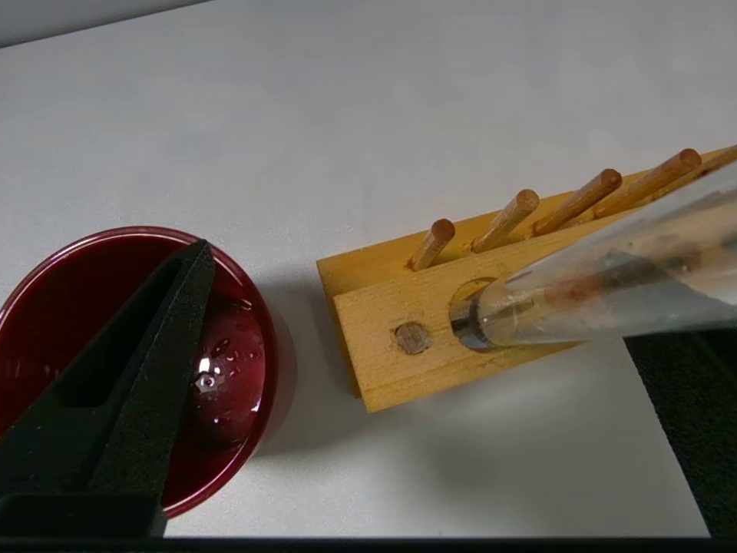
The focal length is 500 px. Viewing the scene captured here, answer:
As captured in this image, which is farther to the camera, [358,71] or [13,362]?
[358,71]

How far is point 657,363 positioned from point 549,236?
0.207 feet

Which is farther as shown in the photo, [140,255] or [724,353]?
[140,255]

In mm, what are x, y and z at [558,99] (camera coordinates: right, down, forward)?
(102, -95, 263)

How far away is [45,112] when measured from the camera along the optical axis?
0.841 ft

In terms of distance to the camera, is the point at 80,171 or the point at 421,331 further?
the point at 80,171

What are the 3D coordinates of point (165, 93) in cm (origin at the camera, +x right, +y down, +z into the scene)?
(-10.8, -9.7, 26.0)

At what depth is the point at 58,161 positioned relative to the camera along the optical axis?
25.0 centimetres

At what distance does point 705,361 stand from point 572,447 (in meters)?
0.159

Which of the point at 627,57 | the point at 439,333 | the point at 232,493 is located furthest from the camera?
the point at 627,57

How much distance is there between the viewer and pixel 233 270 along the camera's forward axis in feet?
0.480

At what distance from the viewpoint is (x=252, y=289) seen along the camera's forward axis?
14.5 centimetres

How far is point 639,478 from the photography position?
0.731 ft

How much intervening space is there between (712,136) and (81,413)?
30.8cm

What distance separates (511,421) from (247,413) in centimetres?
11.8

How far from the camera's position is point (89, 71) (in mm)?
262

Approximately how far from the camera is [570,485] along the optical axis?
0.727 ft

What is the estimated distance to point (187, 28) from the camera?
268 mm

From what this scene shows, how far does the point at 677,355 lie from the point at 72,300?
168 millimetres

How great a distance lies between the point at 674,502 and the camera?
22.1 cm

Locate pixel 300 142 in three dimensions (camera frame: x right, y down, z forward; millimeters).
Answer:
(-35, -69, 255)

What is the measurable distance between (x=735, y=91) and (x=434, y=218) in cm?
18.2

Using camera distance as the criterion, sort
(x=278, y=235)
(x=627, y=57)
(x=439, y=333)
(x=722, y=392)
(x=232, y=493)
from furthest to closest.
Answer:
(x=627, y=57)
(x=278, y=235)
(x=232, y=493)
(x=439, y=333)
(x=722, y=392)
